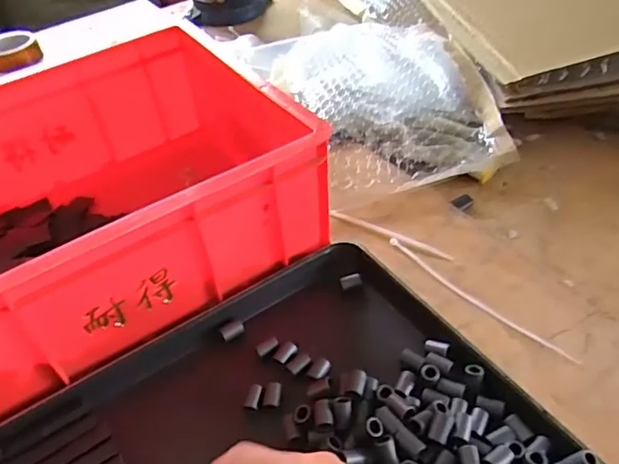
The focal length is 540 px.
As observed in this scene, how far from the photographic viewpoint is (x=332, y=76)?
2.164ft

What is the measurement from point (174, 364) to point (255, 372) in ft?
0.22

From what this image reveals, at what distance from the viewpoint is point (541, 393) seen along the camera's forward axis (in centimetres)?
42.7

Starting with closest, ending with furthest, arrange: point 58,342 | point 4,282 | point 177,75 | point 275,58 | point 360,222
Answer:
point 4,282, point 58,342, point 360,222, point 177,75, point 275,58

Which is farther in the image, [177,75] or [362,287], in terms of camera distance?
[177,75]

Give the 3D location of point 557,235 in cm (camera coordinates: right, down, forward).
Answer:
(25.2, 0.4, 55.1)

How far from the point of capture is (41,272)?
36.0 centimetres

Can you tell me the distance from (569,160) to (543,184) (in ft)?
0.19

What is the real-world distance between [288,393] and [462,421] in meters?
0.13

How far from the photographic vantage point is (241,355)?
17.68 inches

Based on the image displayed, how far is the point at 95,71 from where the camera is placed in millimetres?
574

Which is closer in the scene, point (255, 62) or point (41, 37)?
point (255, 62)

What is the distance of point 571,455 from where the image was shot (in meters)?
0.36

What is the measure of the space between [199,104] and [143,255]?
30.6 cm

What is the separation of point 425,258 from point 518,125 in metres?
0.26

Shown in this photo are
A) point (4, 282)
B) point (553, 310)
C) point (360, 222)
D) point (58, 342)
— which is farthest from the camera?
point (360, 222)

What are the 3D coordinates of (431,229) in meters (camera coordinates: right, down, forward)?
(0.124, -0.002, 0.549)

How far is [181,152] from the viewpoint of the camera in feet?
2.23

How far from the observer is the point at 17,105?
0.55 metres

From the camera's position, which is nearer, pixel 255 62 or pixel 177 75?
pixel 177 75

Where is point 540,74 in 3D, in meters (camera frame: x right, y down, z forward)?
(0.258, -0.176, 0.608)

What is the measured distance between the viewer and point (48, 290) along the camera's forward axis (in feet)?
1.22

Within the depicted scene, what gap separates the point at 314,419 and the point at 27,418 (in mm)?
218
